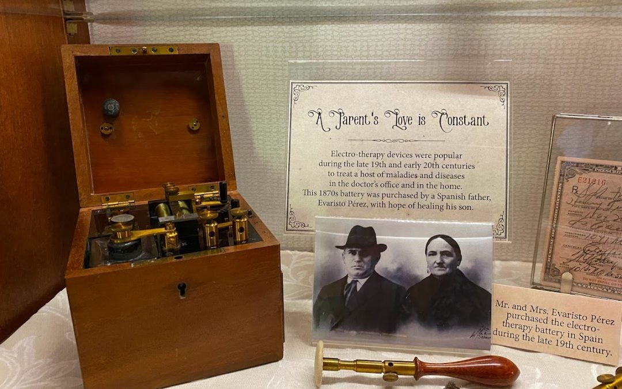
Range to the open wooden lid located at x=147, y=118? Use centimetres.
62.9 centimetres
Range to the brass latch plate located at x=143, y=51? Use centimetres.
59.5 centimetres
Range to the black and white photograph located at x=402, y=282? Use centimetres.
55.9 centimetres
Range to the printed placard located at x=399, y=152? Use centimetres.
58.3 centimetres
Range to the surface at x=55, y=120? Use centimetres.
63.2 centimetres
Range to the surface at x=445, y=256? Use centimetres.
55.7 centimetres
